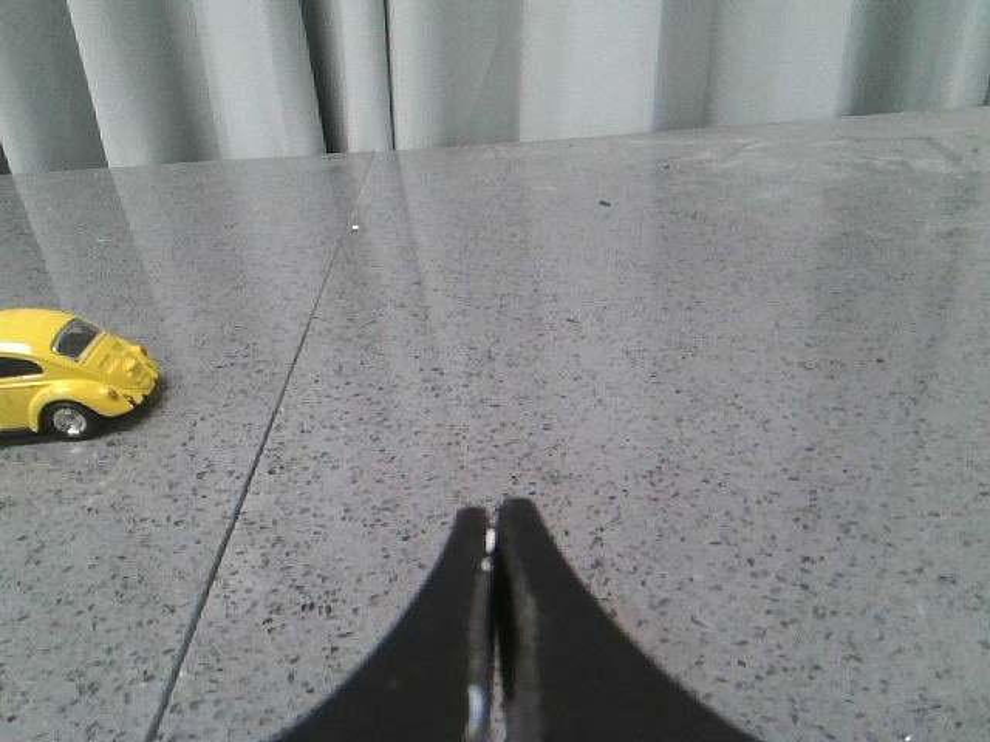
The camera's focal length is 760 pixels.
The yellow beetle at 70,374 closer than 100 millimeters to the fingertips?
No

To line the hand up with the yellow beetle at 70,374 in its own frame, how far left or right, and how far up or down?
157 millimeters left, 35 millimeters down

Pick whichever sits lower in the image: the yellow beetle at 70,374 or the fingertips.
The fingertips

